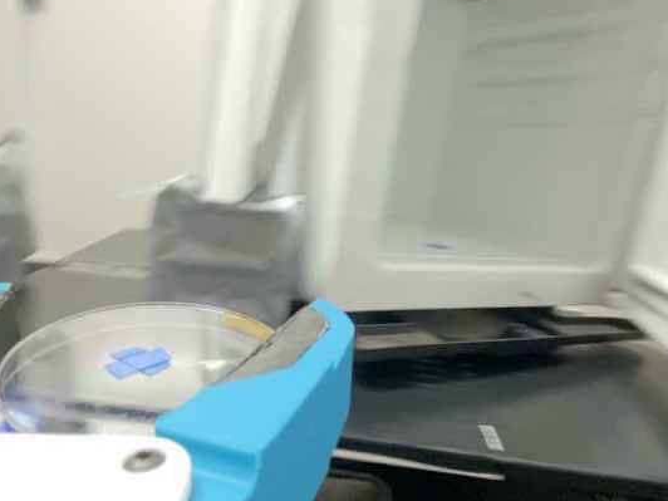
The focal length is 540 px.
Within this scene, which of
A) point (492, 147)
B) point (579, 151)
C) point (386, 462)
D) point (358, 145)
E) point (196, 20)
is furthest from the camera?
point (196, 20)

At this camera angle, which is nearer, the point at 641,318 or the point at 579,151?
the point at 641,318

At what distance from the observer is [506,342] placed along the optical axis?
417mm

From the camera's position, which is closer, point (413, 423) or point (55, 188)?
point (413, 423)

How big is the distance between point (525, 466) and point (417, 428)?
0.197 feet

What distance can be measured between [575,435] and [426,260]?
0.161 metres

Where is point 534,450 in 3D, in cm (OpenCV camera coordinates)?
(11.3, 11.3, 31.3)

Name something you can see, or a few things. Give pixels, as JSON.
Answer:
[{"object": "clear round lid", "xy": [210, 352]}]

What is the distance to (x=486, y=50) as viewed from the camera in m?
0.670

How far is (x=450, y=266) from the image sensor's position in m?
0.433

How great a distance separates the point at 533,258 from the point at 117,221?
95.5 centimetres

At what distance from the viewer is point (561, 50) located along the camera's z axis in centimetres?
58.5

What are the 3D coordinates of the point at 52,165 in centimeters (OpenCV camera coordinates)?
(-60.9, -18.5, 118.3)

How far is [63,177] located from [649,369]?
1.144 m

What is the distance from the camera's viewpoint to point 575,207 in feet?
1.818

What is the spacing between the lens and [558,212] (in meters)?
0.570

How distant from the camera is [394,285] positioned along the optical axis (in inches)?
15.92

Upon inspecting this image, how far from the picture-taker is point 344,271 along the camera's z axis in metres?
0.380
